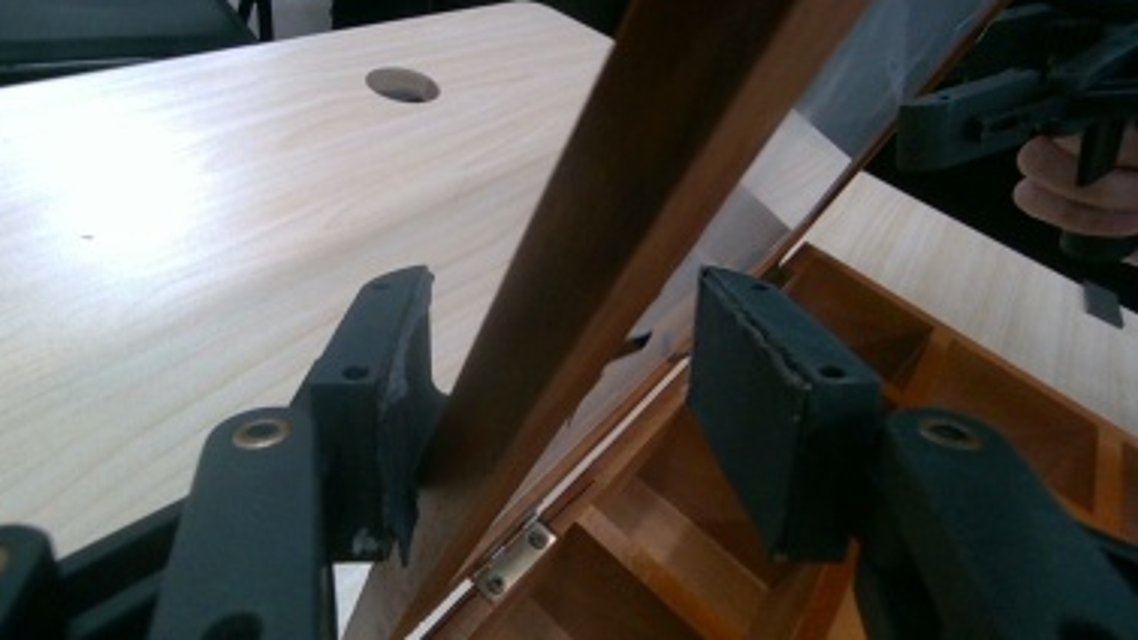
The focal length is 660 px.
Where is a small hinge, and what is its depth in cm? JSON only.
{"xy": [514, 560], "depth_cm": 16.1}
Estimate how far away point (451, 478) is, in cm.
8.2
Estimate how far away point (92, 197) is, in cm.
29.2
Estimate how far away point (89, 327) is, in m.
0.241
